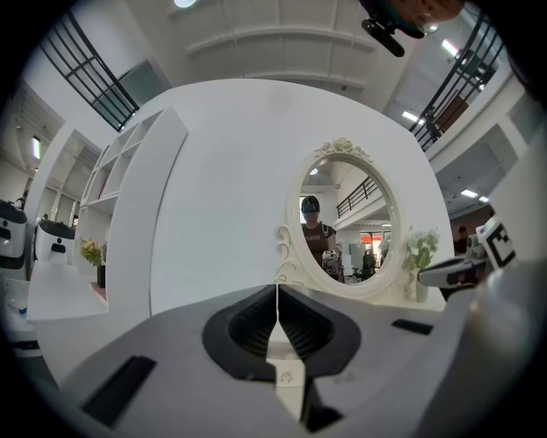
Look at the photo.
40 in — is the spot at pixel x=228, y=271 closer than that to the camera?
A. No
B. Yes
B
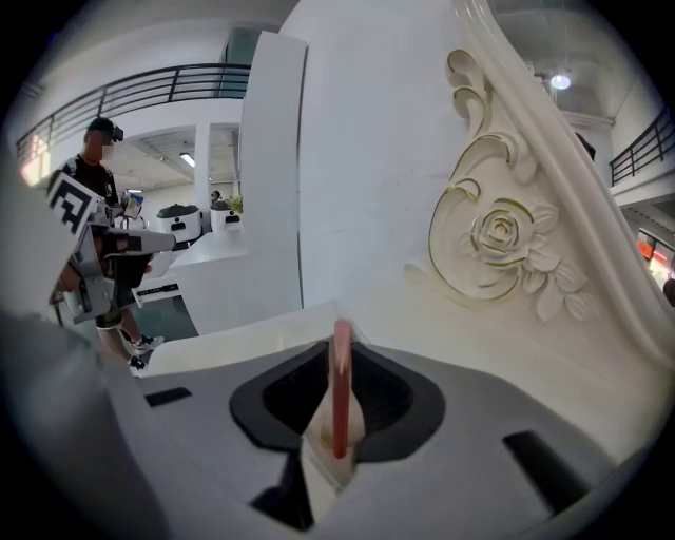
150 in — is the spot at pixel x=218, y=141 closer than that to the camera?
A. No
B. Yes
B
